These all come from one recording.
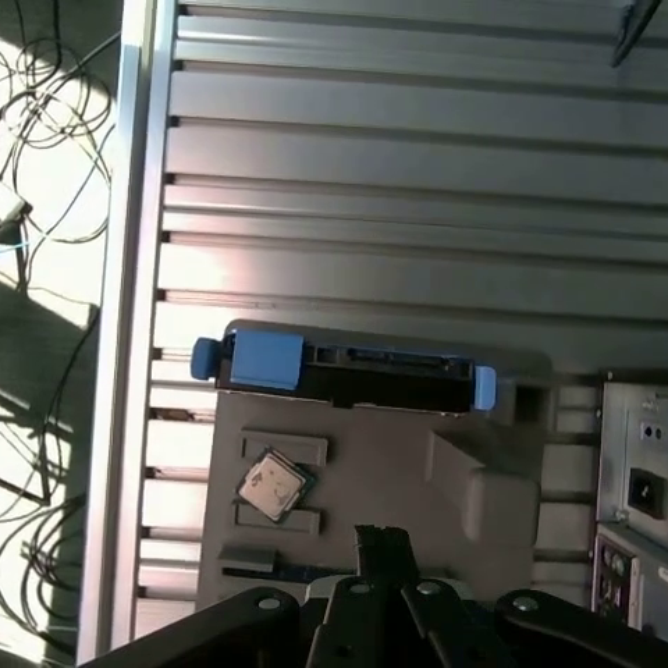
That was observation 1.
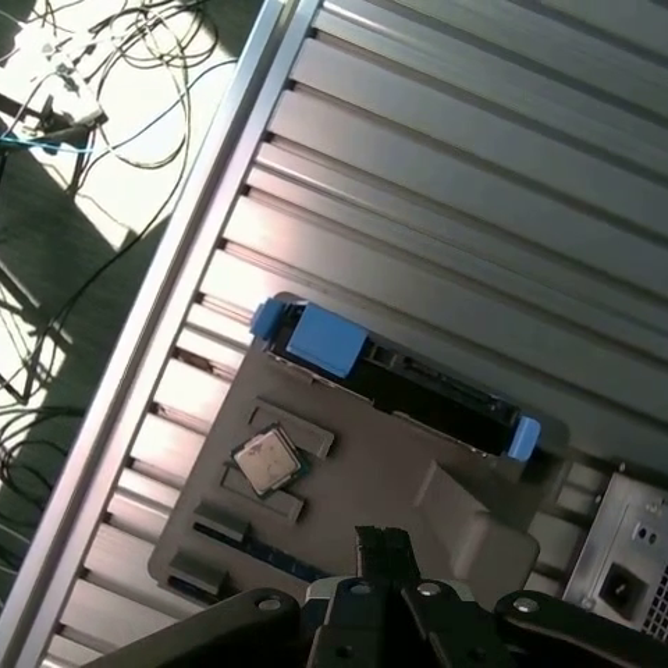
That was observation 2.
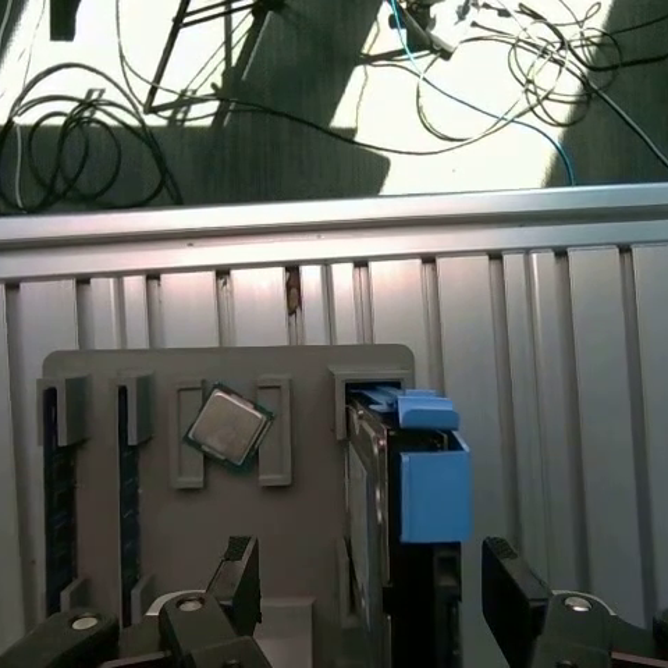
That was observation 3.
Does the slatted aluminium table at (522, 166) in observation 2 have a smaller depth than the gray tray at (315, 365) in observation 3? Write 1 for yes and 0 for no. 0
